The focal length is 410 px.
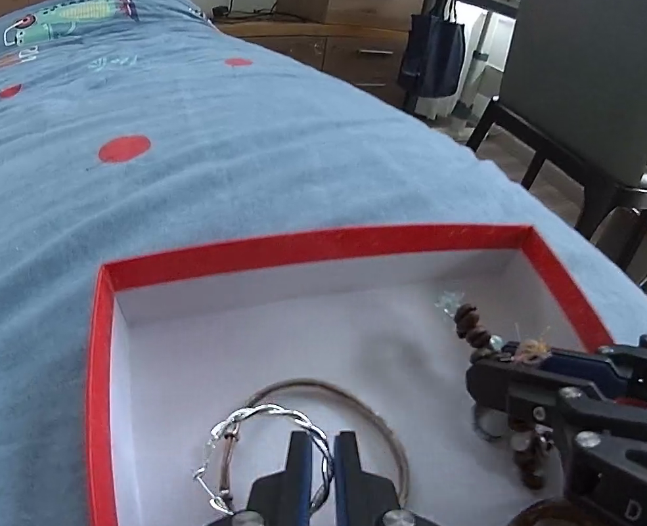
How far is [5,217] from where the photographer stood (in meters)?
0.213

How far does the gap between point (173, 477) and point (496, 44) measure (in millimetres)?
1828

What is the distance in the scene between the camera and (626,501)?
58 mm

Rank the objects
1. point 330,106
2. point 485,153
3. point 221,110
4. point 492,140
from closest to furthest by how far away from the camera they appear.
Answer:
point 221,110 < point 330,106 < point 485,153 < point 492,140

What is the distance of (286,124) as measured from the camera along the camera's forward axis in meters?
0.334

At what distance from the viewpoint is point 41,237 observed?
0.200 metres

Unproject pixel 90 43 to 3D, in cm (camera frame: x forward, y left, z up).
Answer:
(66.7, 48.3, 49.7)

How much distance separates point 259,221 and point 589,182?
0.784m

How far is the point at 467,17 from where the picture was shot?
1388mm

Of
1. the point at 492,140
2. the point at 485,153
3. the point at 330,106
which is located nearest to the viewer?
the point at 330,106

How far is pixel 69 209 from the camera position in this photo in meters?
0.222

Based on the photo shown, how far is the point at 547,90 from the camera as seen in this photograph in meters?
0.739

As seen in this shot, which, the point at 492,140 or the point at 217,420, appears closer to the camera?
the point at 217,420

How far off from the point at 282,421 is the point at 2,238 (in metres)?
0.213

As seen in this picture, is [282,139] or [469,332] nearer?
[469,332]

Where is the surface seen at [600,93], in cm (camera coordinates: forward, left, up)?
(62.5, -54.6, 37.4)

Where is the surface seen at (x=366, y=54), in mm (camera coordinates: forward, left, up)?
(1504, -173, 869)

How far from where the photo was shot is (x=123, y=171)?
0.260m

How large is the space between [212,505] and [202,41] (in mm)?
762

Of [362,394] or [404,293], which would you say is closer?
[362,394]

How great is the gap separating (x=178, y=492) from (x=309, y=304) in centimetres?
9.8

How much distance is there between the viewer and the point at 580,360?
0.124 m

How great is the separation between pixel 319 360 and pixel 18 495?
13.5 cm
